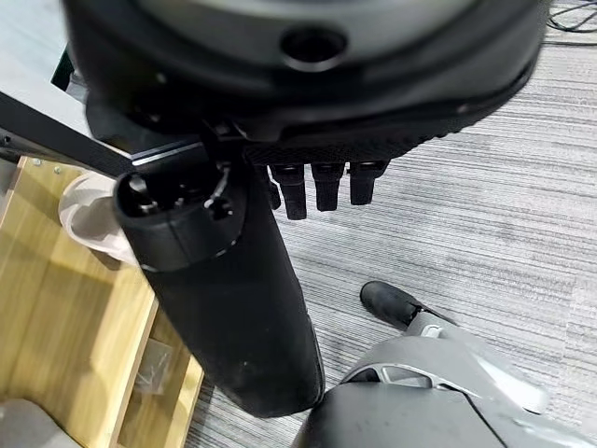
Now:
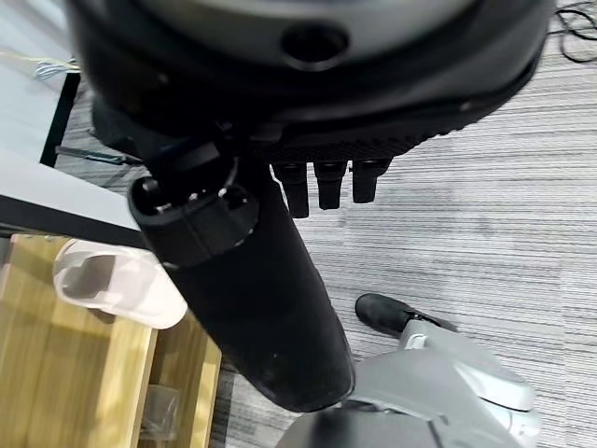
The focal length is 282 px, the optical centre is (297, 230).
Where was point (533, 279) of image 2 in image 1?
[544, 291]
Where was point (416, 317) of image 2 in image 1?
[423, 311]
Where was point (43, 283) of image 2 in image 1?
[46, 216]
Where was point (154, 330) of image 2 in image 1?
hidden
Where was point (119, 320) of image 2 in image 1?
[126, 268]
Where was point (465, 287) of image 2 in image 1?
[476, 288]
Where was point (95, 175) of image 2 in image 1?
hidden
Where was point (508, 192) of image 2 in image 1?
[537, 201]
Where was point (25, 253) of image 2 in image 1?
[31, 182]
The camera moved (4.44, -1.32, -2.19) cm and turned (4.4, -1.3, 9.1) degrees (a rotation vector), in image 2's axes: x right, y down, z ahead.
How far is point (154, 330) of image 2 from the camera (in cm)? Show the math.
In image 1: hidden, so can't triangulate
Depth by eye ~ 40.9 cm
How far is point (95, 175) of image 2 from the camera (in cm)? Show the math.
In image 1: hidden, so can't triangulate
Depth by eye ~ 95.0 cm
